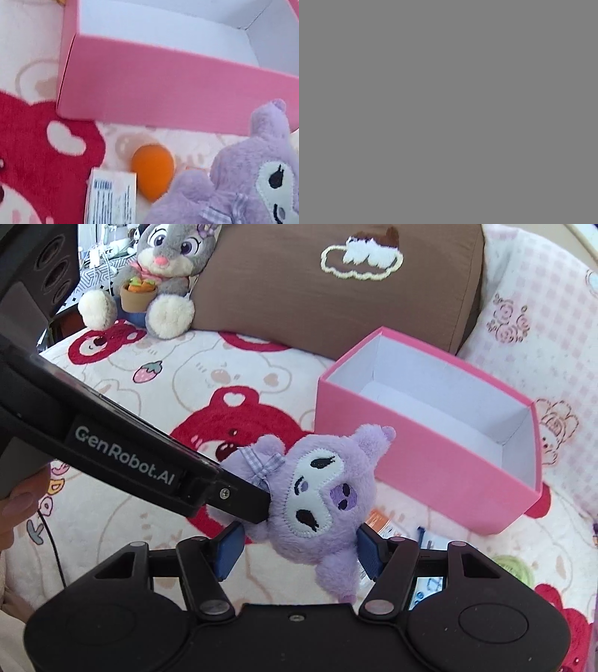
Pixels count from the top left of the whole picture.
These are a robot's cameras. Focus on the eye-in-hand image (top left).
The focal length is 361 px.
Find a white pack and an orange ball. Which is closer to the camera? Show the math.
White pack: at (110, 218), depth ~ 28.5 cm
Orange ball: at (153, 177), depth ~ 32.0 cm
Comparison: 28.5 < 32.0
Closer: white pack
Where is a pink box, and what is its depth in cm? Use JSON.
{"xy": [190, 90], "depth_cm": 32.5}
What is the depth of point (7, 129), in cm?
29.4
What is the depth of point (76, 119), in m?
0.337
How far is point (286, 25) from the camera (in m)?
0.450
